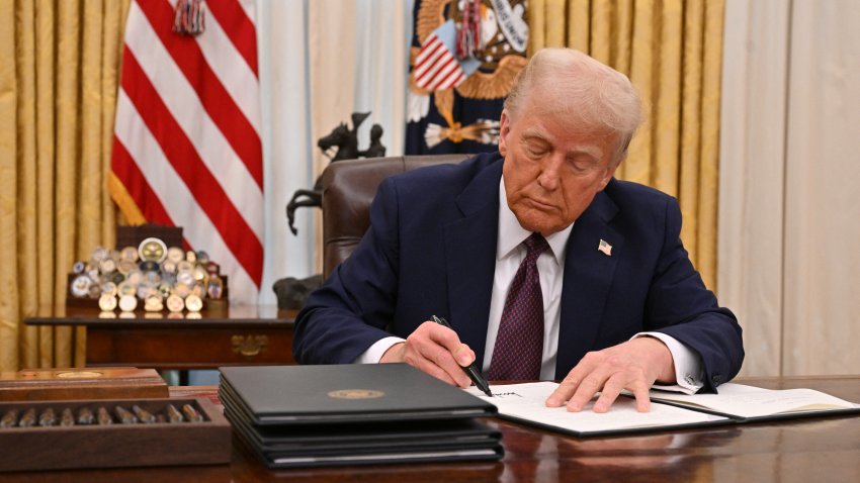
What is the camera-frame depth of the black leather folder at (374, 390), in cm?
117.4
